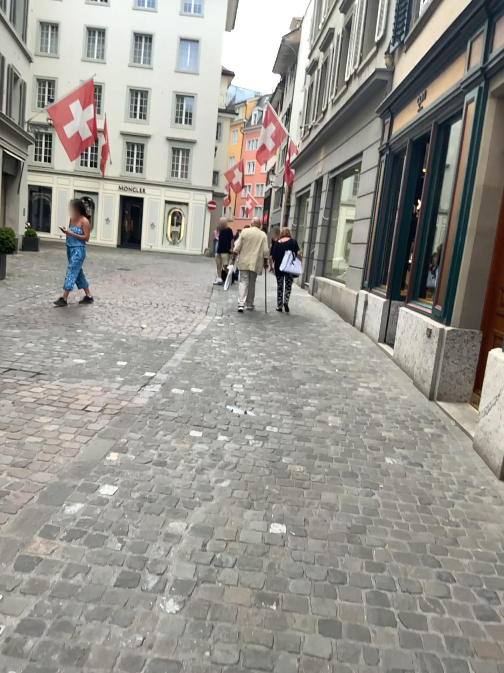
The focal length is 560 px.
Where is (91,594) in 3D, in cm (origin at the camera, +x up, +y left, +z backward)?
(-99, 59, -210)

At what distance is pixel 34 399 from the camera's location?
4.09 meters

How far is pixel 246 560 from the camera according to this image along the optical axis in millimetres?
2414

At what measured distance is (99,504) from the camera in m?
2.73

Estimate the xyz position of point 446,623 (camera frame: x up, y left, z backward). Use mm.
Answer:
(-1111, -739, -2127)

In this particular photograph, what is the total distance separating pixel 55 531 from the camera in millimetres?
2463

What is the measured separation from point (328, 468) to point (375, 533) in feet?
2.50

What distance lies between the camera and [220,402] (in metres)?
4.57

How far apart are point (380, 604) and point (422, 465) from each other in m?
1.59

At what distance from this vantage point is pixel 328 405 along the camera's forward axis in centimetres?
478

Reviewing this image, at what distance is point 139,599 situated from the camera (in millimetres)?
2098

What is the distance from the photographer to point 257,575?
7.58 ft

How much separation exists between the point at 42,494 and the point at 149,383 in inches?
81.1

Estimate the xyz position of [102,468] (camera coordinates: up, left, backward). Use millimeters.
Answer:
(-771, 827, -3125)

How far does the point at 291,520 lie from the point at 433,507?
0.85 metres

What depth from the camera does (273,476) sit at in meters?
3.30

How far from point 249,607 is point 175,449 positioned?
59.7 inches
